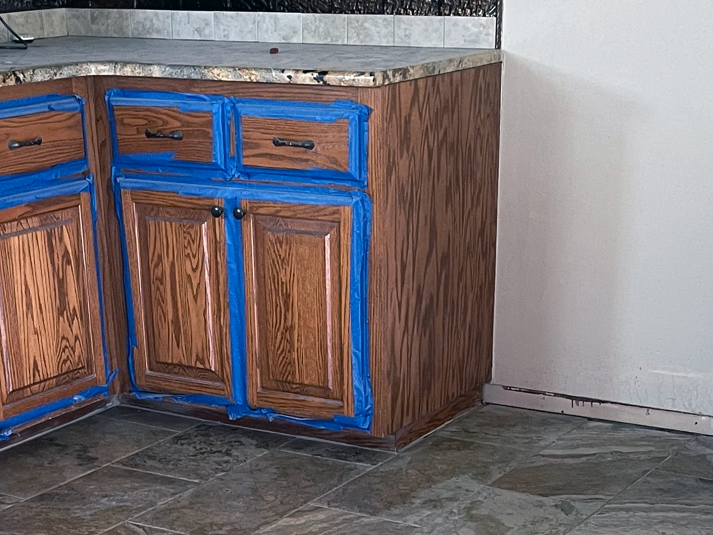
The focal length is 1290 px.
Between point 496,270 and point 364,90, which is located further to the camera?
point 496,270

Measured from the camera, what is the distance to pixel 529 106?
3.33 meters

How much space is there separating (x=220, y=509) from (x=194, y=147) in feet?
2.87

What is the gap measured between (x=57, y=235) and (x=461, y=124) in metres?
1.03

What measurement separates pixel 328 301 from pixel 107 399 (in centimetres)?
74

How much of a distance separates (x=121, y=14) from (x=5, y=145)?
95 cm

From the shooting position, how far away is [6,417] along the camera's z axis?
307 cm

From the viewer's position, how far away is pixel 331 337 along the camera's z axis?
3.06m

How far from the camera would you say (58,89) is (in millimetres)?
3117

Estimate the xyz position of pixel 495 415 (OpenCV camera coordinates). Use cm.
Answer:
(37, 39, 342)

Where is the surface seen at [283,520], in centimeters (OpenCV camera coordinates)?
(-16, 54, 277)

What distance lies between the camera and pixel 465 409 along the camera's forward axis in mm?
3446

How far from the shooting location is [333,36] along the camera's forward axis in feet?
11.5

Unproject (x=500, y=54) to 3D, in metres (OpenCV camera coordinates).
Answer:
(0.37, -0.55, 3.31)

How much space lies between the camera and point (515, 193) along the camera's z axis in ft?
11.1

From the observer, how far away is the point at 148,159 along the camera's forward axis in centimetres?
319

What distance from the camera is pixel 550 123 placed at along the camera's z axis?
130 inches

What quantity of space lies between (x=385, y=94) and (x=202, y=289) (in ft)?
2.27

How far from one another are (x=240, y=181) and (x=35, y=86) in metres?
0.53
